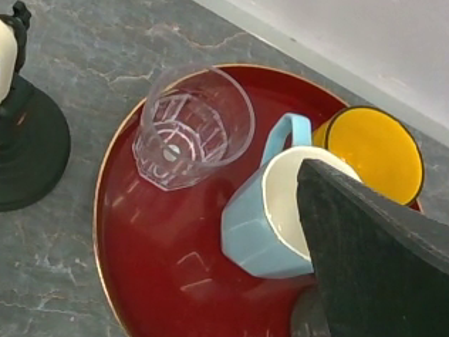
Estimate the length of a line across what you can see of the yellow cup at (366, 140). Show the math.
Real size ≈ 8.6 cm
Opposite edges: (334, 115), (422, 183)
Size in pixels = √((422 − 334)² + (183 − 115)²) = 111 px
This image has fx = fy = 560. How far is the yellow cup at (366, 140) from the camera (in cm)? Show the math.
Distance from the camera = focal length × real size / size in pixels = 560 × 8.6 / 111 = 43.4 cm
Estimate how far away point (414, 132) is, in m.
0.573
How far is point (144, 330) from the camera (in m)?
0.417
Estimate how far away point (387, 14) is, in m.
0.528
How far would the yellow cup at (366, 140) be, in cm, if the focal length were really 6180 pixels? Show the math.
Distance from the camera = focal length × real size / size in pixels = 6180 × 8.6 / 111 = 478.8 cm
